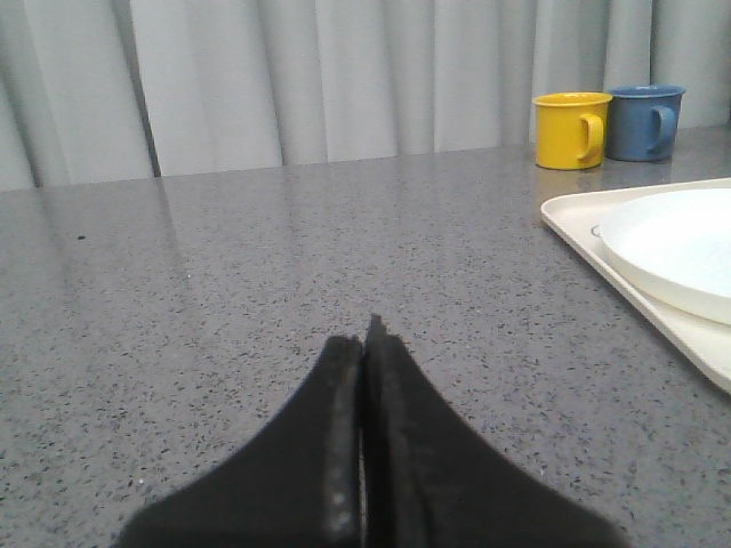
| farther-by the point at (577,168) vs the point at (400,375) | 49.3 cm |
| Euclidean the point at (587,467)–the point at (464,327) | 11.1 cm |
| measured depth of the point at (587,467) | 21.0 cm |
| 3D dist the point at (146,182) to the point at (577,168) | 50.4 cm |
